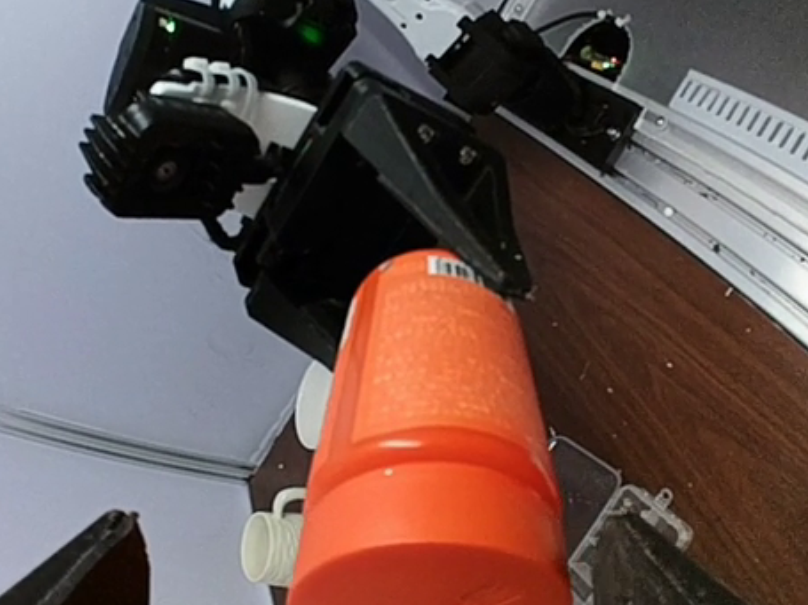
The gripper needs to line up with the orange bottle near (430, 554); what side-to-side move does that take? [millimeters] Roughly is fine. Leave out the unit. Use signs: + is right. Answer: 9
